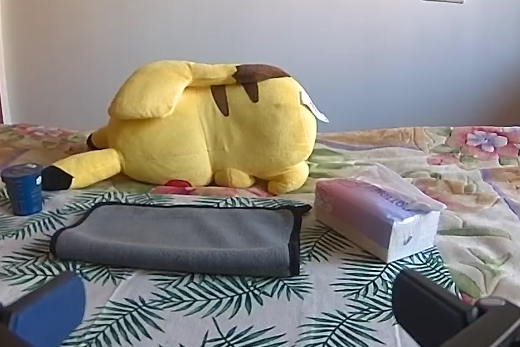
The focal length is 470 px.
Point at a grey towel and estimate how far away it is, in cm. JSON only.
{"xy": [254, 241], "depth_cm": 54.4}
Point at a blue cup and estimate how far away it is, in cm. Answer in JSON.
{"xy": [23, 181], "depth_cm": 62.1}
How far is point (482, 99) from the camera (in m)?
1.65
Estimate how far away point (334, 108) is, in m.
1.76
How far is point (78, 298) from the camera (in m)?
0.11
